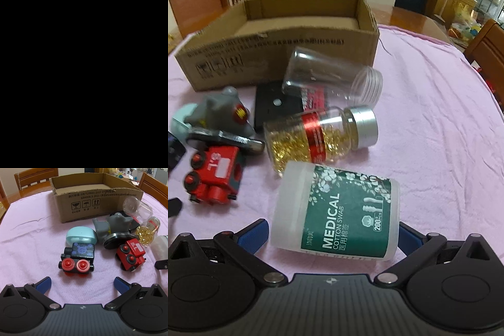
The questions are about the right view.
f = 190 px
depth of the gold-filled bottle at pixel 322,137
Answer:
Close to 15.4 cm.
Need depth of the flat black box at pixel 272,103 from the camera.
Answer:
The depth is 19.3 cm.
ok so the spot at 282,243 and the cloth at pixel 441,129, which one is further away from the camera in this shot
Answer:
The cloth at pixel 441,129 is farther.
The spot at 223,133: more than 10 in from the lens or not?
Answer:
no
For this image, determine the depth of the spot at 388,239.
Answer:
Close to 11.6 cm.
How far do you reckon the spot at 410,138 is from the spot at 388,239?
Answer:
Just about 13.2 cm.
